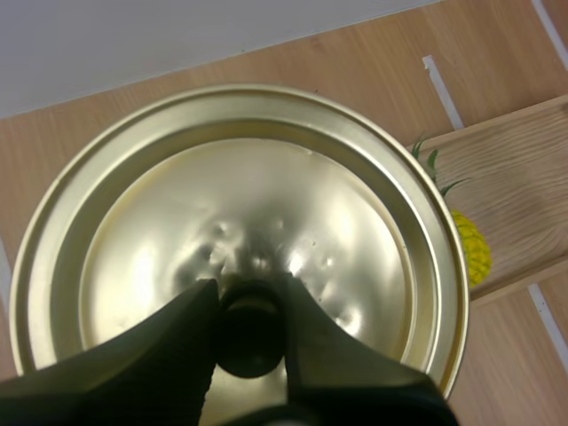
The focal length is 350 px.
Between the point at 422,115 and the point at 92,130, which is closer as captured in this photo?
the point at 92,130

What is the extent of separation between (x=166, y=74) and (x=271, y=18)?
120 mm

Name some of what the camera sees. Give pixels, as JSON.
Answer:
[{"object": "gold lid", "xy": [266, 177]}]

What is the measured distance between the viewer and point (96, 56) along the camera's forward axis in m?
0.322

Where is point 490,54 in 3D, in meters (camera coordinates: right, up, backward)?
(0.223, 0.176, -0.381)

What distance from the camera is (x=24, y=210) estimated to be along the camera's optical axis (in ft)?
0.965

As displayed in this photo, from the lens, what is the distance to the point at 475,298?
0.310 metres

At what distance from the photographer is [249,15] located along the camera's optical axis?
346 millimetres

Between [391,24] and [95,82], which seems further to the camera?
[391,24]

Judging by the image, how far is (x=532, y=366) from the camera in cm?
32.6

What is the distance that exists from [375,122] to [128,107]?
0.239m

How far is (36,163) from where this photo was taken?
0.301 m

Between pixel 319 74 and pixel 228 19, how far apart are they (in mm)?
106

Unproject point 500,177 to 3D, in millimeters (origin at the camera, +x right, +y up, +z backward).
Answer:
(213, 35, -347)

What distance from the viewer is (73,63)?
1.040ft

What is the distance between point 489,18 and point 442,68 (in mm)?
93

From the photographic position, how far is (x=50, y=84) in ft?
1.010
